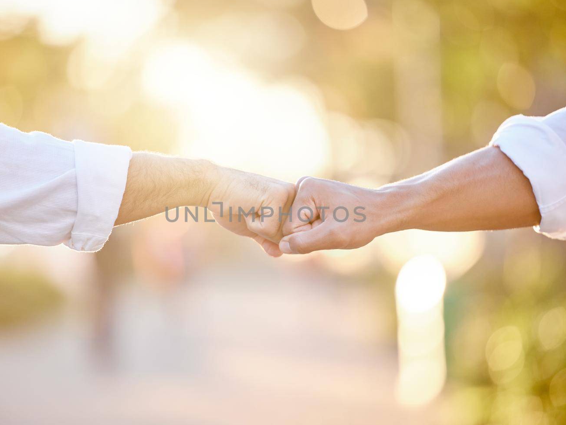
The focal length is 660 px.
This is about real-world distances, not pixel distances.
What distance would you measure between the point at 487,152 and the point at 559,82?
6.53 metres

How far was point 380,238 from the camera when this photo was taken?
55.5 ft

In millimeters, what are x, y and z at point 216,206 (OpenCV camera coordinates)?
(-380, -34, 3737)

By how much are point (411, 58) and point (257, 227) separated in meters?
12.2

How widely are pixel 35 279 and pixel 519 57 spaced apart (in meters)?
10.7

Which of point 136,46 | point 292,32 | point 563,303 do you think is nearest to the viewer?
point 563,303

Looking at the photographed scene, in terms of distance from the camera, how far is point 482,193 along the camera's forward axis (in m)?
3.27

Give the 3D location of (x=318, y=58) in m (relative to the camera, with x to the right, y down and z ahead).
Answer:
(1.60, -6.98, 29.87)

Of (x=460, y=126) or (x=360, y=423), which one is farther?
(x=460, y=126)

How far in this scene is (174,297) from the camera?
627 inches

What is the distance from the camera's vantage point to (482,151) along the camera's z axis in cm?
333

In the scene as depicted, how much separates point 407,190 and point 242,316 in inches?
419

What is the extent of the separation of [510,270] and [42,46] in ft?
34.0

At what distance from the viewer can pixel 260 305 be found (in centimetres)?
1567

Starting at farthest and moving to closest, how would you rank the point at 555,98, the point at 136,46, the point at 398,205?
the point at 136,46 → the point at 555,98 → the point at 398,205

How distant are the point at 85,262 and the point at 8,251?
19.4ft

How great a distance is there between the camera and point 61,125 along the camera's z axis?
438 inches

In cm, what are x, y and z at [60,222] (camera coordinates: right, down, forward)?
(-98, 5, 287)

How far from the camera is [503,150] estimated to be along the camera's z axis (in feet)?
10.6

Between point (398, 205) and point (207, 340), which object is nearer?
point (398, 205)

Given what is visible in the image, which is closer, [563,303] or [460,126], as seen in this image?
[563,303]

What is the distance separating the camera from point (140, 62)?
57.3 feet

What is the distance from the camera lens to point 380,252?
16578mm
